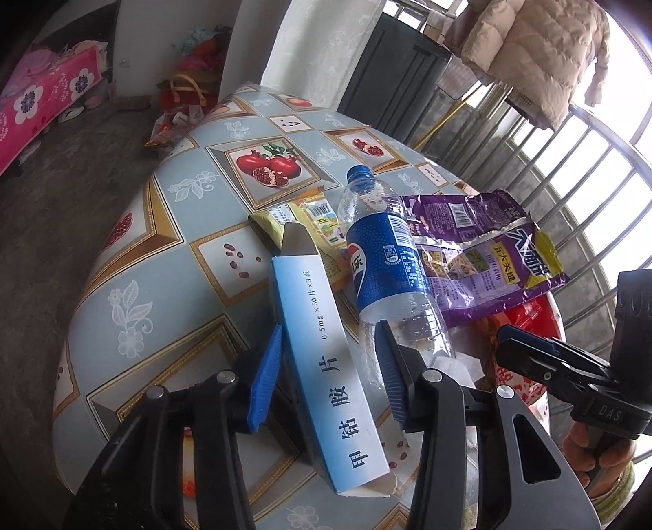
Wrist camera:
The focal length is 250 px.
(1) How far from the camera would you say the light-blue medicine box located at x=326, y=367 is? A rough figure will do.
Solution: approximately 0.11 m
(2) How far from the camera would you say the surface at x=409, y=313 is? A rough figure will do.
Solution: approximately 0.16 m
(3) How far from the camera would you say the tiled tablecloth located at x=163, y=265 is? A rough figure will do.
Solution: approximately 0.17 m
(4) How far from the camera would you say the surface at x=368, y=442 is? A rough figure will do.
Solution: approximately 0.10 m
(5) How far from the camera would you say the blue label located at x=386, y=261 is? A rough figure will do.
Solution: approximately 0.18 m
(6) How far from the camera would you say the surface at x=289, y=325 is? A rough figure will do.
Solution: approximately 0.11 m
